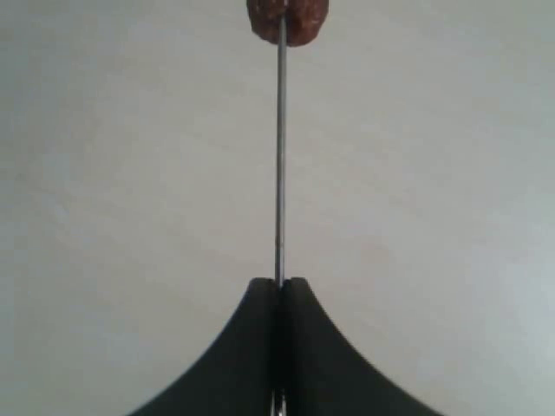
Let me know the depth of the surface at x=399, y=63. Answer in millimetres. Depth: 213 millimetres.
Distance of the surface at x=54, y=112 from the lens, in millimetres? That's 213 millimetres.
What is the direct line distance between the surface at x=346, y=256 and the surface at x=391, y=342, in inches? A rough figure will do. Around 2 inches, point to point.
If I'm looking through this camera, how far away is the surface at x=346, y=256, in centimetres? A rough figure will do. Roughly 23 centimetres from the viewpoint.
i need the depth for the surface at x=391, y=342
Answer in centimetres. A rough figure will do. 24 centimetres from the camera.
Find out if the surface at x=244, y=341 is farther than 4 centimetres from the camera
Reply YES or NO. YES
